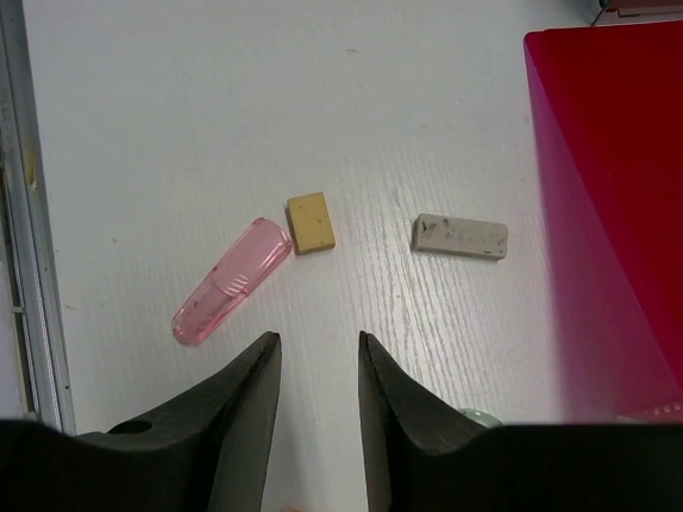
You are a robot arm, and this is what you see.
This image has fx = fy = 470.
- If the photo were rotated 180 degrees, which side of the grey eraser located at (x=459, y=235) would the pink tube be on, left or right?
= right
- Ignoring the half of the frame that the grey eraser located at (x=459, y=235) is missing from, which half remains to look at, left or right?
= right
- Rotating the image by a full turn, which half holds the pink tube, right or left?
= left
